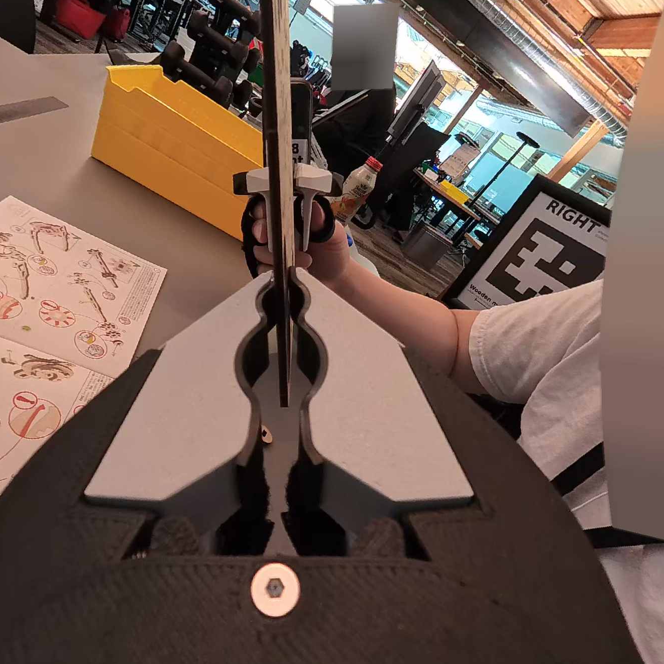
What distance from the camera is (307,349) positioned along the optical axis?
10.4 cm

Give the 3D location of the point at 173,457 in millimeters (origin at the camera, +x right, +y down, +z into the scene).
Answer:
(-28, 22, 70)

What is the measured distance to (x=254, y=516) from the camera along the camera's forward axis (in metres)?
0.247

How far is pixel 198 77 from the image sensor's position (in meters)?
0.934

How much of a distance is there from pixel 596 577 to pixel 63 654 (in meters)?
0.067

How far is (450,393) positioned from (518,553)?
3.1 centimetres

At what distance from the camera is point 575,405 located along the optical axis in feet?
1.327

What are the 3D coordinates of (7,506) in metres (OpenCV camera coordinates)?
(-0.052, 0.027, 0.060)

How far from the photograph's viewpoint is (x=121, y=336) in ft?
0.905

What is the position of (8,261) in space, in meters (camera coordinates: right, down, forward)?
(-0.230, -0.051, 0.257)

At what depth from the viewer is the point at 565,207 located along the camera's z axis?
79.7cm

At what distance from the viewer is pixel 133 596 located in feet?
0.162

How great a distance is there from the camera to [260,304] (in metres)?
0.111

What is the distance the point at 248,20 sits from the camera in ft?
3.099

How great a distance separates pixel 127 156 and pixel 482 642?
53.6 cm

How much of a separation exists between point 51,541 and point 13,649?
0.015 m

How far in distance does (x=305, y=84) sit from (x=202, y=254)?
206mm
